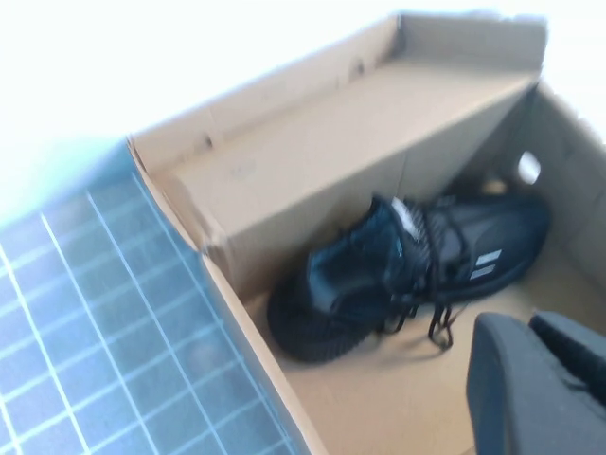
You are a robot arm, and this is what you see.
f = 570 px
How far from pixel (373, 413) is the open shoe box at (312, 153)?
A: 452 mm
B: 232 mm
B

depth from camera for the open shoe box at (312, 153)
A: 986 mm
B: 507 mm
B

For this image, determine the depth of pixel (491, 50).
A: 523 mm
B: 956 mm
A

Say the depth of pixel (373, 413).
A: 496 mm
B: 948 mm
A

